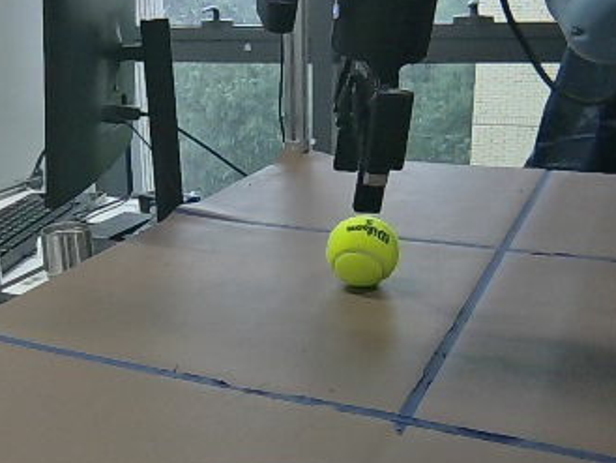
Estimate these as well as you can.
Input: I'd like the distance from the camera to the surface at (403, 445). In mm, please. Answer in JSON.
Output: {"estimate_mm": 560}
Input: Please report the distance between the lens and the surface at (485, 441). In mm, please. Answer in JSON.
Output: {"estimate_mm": 567}
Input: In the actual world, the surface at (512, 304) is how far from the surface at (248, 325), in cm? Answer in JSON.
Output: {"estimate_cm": 23.6}
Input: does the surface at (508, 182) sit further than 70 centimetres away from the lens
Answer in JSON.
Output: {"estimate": true}
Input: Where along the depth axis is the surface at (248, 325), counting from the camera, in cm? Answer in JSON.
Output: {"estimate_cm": 75.1}
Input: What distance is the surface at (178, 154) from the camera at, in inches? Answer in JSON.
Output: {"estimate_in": 49.2}
